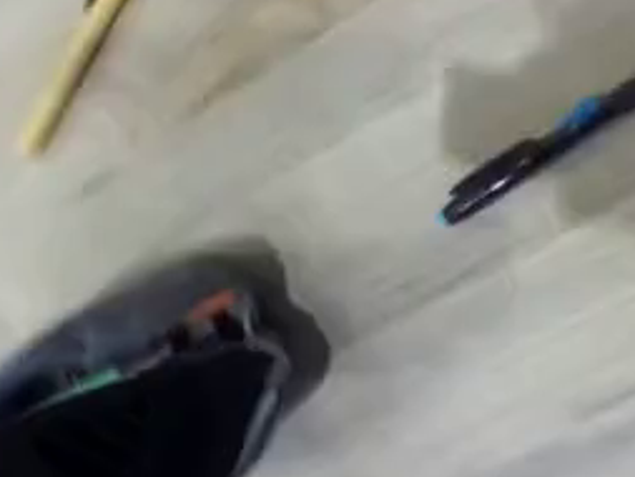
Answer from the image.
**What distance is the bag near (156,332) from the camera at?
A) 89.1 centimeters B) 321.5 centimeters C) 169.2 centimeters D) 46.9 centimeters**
D

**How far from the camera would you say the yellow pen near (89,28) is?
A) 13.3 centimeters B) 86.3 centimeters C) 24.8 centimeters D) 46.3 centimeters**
D

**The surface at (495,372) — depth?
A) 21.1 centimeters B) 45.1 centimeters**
B

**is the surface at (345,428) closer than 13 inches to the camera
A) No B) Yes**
A

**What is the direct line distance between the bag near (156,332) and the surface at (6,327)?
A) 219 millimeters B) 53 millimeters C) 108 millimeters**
C

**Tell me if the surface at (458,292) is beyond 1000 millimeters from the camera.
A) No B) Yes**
A

